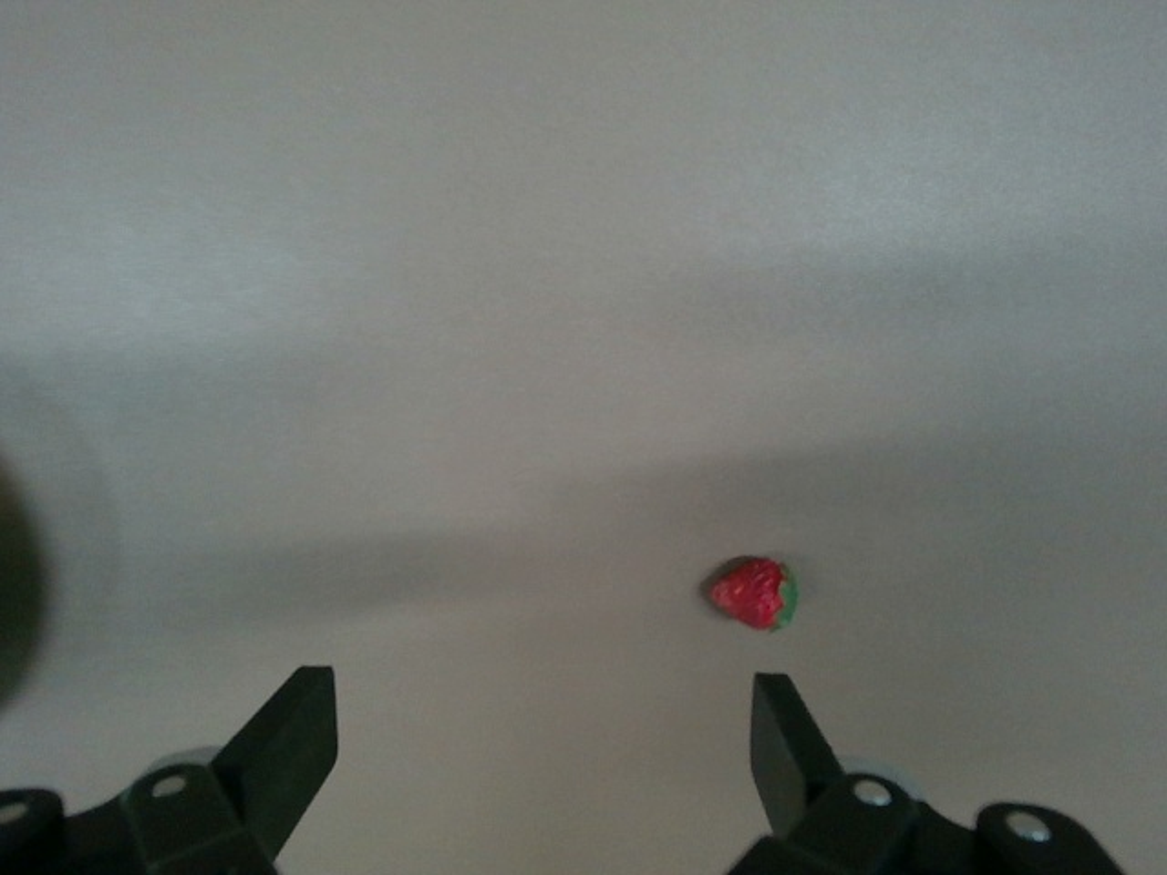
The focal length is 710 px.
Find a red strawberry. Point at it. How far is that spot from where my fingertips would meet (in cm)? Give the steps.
Where the fingertips would meet: pixel (544, 712), depth ≈ 16.4 cm
Red strawberry: pixel (755, 591), depth ≈ 30.4 cm
Forward = object depth - fingertip depth = 30.4 - 16.4 = 14.0 cm
Right of the fingertips ≈ 8.2 cm
Down from the fingertips ≈ 0.1 cm
Total distance = sqrt(forward^2 + right^2 + down^2) = sqrt(14.0^2 + 8.2^2 + 0.1^2) = 16.2 cm
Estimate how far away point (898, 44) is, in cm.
27.9
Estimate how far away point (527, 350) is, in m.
0.297
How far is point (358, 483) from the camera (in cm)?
30.6
